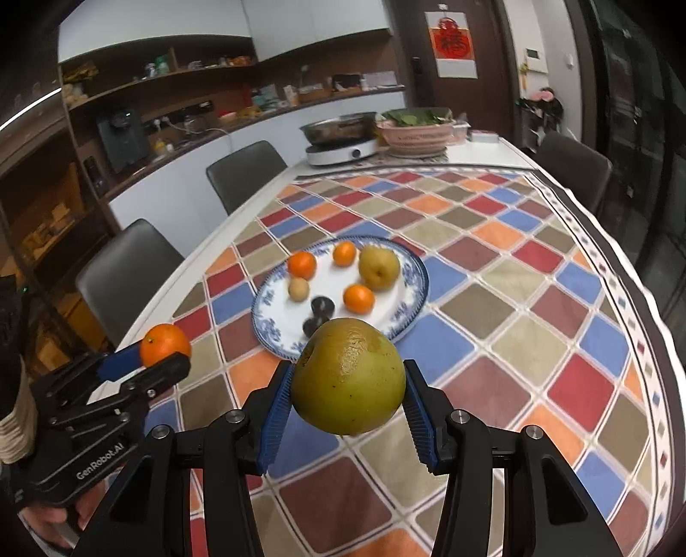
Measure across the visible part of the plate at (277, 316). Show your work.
Real size ≈ 21.7 cm
Opposite edges: (251, 312), (427, 275)
Apparent size = √((427 − 251)² + (312 − 275)²) = 180 px
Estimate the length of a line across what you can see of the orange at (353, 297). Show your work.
Real size ≈ 3.4 cm
Opposite edges: (343, 294), (373, 303)
Apparent size = √((373 − 343)² + (303 − 294)²) = 31 px
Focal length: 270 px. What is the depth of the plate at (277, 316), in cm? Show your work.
Distance from the camera = focal length × real size ÷ apparent size = 270 × 21.7 ÷ 180 = 32.5 cm
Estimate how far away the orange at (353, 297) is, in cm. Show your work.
Distance from the camera = focal length × real size ÷ apparent size = 270 × 3.4 ÷ 31 = 29.6 cm
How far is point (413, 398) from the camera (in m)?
0.093
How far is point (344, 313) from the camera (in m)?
0.294
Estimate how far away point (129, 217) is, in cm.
71.6
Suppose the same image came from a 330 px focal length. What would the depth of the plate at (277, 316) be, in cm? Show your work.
Distance from the camera = focal length × real size ÷ apparent size = 330 × 21.7 ÷ 180 = 39.8 cm
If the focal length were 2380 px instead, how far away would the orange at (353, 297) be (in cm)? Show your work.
Distance from the camera = focal length × real size ÷ apparent size = 2380 × 3.4 ÷ 31 = 261.0 cm
